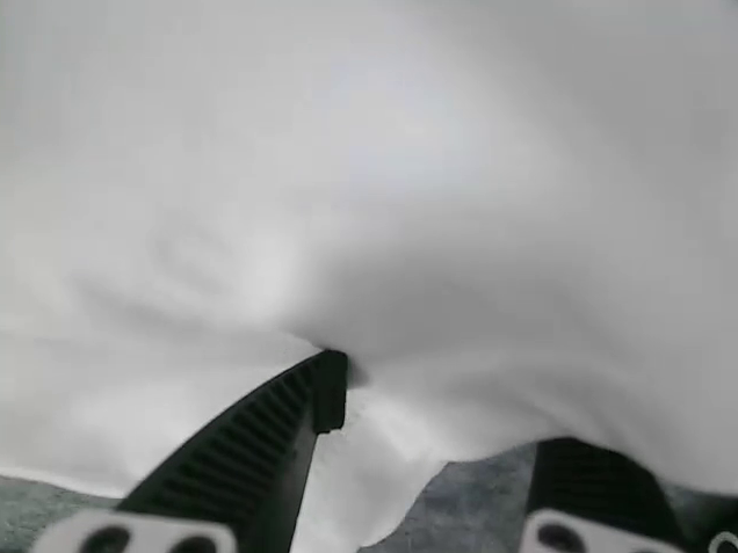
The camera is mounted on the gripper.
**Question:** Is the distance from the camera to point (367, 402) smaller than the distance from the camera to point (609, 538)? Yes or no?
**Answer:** no

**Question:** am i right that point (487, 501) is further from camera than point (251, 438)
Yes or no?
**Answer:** yes

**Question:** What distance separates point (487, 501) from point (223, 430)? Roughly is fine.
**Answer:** 3 in

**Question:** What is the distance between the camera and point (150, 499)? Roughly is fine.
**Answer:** 3 in

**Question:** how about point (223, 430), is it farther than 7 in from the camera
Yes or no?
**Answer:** no

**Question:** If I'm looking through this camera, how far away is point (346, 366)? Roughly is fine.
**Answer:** 5 in

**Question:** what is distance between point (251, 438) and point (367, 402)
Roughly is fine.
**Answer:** 2 in

